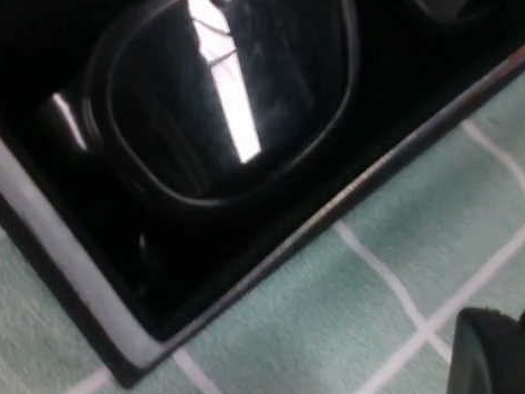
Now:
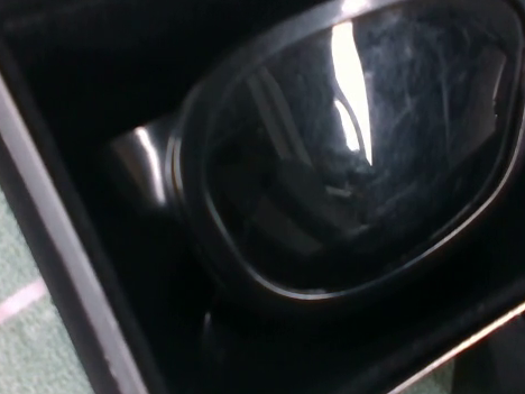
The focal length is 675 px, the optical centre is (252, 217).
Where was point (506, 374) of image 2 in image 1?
on the gripper
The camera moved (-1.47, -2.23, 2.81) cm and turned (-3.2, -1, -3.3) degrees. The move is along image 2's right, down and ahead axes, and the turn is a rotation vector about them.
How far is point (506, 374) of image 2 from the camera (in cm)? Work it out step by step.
In image 1: it moves with the camera, so can't triangulate
Depth ≈ 8.7 cm
